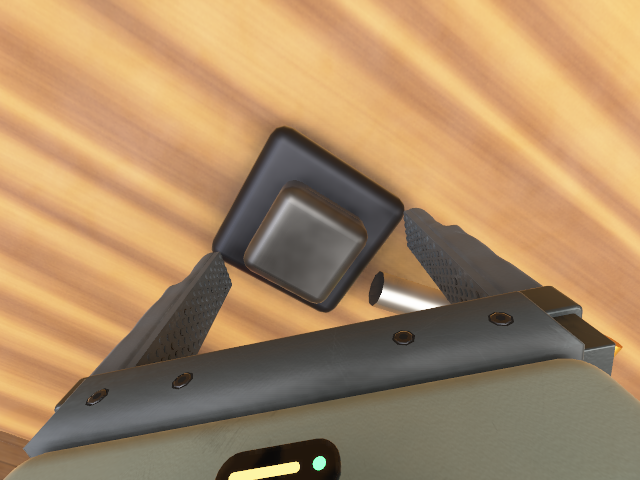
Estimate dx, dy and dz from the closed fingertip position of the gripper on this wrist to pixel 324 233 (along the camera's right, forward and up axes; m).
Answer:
(0.006, -0.022, 0.009)

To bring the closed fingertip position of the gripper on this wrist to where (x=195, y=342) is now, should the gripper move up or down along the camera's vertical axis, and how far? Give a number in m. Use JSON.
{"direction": "down", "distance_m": 0.039}

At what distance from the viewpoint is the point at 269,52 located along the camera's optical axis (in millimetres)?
185

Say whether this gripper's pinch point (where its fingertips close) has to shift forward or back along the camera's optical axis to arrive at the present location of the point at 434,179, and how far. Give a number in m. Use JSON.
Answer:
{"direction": "forward", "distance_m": 0.028}

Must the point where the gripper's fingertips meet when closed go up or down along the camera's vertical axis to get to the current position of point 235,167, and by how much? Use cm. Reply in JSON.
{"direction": "up", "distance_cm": 5.5}

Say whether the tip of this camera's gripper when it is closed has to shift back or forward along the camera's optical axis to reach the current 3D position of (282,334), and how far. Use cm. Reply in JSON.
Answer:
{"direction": "forward", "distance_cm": 7.3}

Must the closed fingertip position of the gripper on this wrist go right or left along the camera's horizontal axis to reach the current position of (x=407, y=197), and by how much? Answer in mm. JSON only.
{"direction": "right", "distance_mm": 66}

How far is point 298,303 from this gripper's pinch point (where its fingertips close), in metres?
0.079

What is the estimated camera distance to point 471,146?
20.6 centimetres

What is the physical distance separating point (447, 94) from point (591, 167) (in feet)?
0.384

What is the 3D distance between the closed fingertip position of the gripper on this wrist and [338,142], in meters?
0.075

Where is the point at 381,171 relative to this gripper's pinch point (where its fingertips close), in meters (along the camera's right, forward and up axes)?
(0.046, 0.026, 0.053)

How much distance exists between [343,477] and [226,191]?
0.197m

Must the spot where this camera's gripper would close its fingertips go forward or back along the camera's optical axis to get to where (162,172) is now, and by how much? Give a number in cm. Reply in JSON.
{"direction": "forward", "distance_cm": 2.4}

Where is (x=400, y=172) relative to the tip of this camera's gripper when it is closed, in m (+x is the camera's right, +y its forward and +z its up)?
(0.059, 0.026, 0.052)

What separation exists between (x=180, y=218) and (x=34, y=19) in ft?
0.448

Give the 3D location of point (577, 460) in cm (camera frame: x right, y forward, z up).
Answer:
(3.2, 3.8, -2.8)

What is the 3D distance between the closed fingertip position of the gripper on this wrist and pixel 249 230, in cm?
4.4

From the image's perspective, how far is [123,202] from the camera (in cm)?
21.6

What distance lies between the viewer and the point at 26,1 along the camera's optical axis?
0.174m
